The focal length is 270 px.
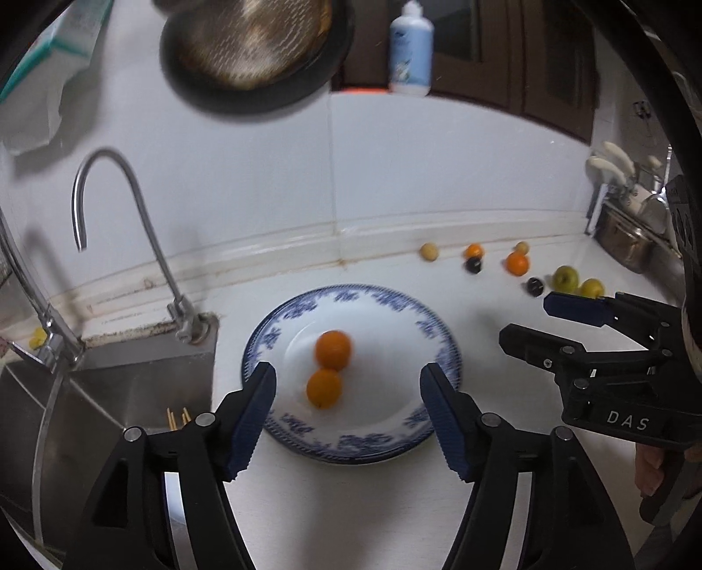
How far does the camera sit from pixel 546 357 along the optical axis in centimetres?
10.4

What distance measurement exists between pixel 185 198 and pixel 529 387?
468 mm

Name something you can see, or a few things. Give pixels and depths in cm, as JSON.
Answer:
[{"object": "plate", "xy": [386, 307], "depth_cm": 31.7}]

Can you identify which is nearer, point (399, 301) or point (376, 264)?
point (399, 301)

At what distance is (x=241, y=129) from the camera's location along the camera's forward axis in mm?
261

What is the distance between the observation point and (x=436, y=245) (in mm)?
431

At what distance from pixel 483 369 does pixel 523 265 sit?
21.3 centimetres

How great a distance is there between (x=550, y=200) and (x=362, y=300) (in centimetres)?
50.4

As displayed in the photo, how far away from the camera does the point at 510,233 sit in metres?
0.458

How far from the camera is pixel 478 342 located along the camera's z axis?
0.281m

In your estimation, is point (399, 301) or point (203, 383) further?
point (399, 301)

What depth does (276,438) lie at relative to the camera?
7.60 inches

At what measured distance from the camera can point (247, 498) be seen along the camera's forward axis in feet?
0.527

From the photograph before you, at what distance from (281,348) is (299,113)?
0.276 metres

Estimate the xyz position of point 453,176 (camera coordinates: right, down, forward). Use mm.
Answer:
(165, -191, 372)

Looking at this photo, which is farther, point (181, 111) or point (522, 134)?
point (522, 134)

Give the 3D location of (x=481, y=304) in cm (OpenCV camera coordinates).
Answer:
(17.8, 0.9, 32.9)

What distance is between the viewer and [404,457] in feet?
0.626
